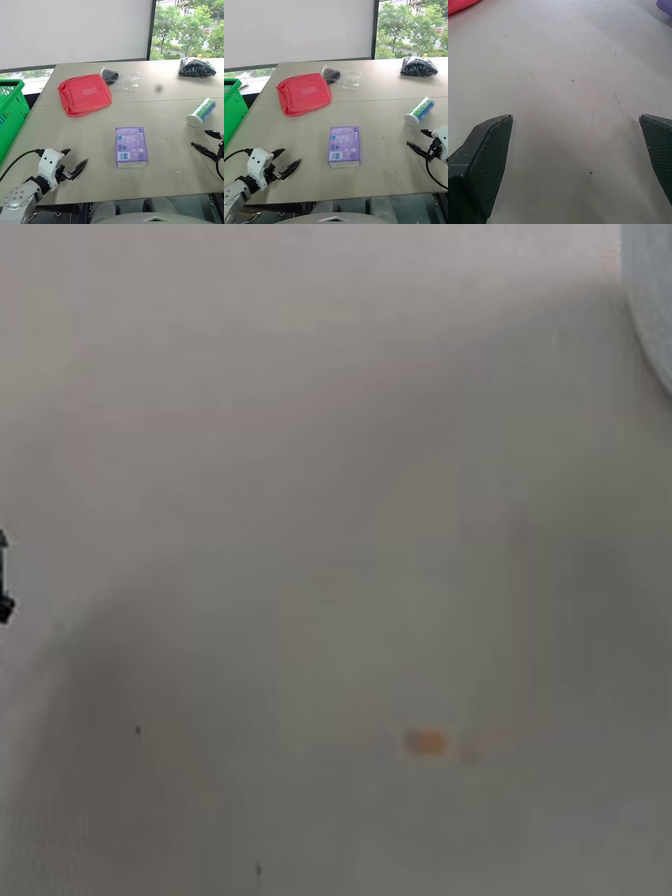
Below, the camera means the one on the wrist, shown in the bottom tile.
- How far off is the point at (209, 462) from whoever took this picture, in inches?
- About 5.3 inches
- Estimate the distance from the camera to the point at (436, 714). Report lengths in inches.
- About 4.7 inches
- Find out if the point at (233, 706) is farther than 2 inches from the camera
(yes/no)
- Yes
